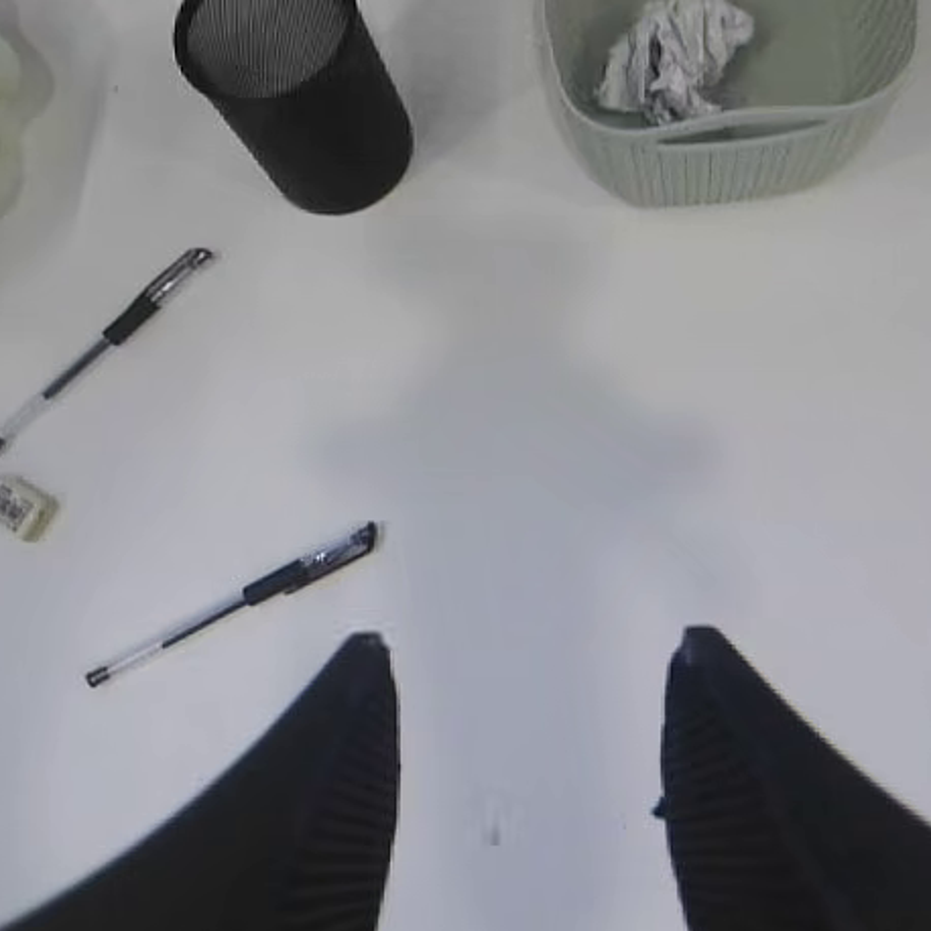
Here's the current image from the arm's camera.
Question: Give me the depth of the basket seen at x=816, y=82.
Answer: 0.494 meters

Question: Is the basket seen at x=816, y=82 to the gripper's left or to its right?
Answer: Right

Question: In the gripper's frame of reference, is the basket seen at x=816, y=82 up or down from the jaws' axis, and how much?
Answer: Up by 0.033 meters

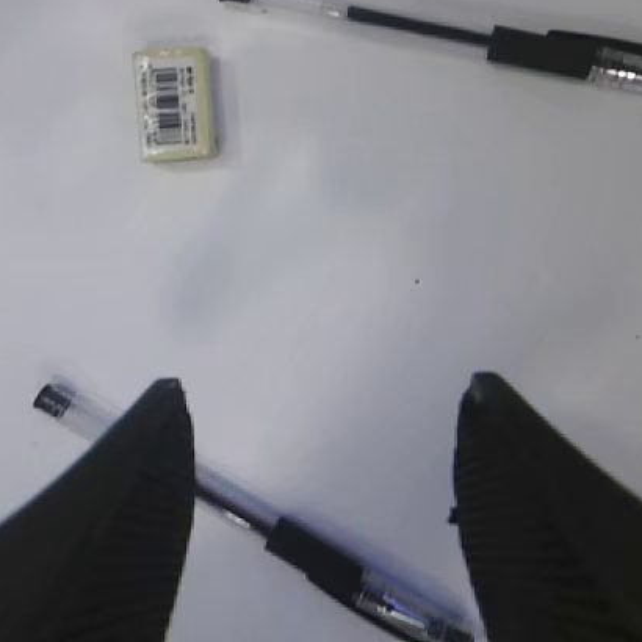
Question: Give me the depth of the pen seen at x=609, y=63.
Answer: 0.227 meters

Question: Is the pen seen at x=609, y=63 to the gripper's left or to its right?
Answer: Right

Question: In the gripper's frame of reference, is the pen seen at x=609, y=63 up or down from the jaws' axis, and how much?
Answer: Up by 0.026 meters

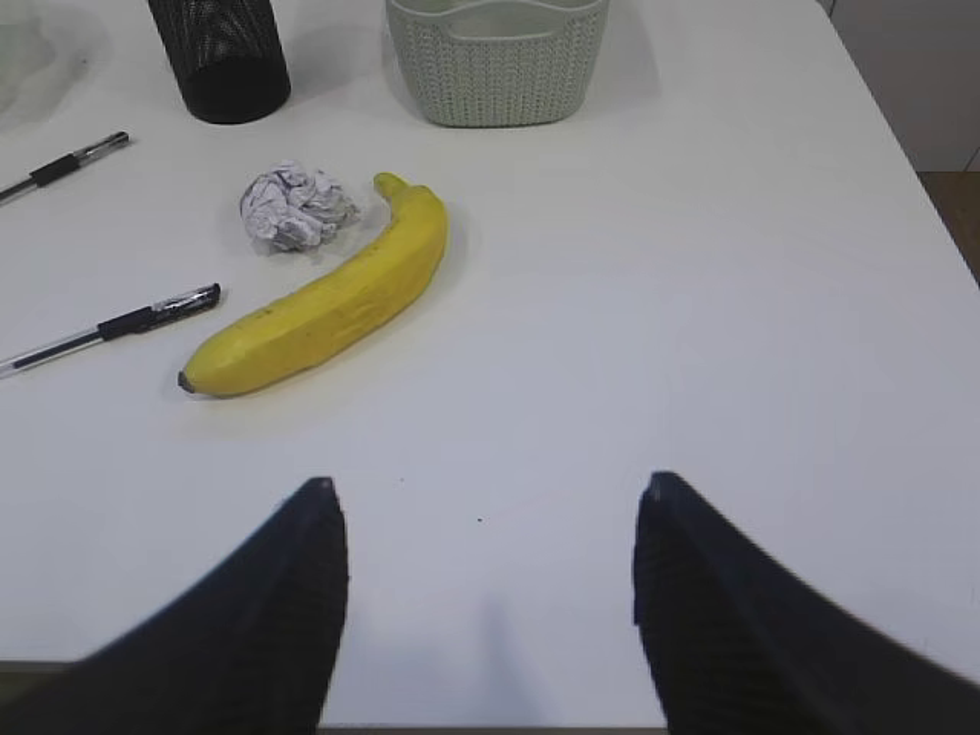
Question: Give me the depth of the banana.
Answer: 0.389 meters

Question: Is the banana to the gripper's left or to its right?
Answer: Left

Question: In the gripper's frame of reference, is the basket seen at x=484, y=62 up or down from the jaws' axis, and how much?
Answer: Up by 0.034 meters

